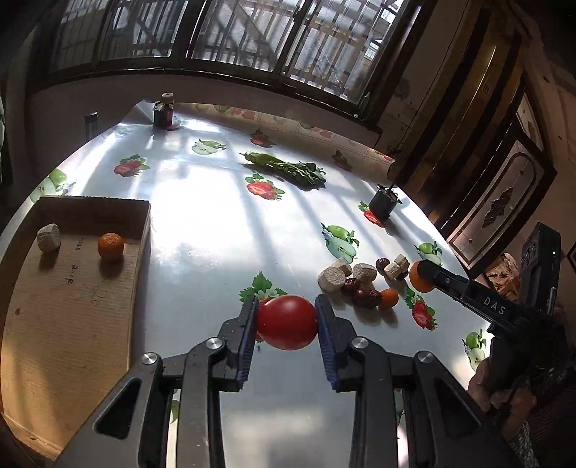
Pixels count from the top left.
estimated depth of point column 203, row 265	246 millimeters
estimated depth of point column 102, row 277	176 millimeters
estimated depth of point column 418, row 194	1256 millimeters
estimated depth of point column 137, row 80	772 millimeters
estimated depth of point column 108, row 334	143 millimeters
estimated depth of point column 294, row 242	328 millimeters
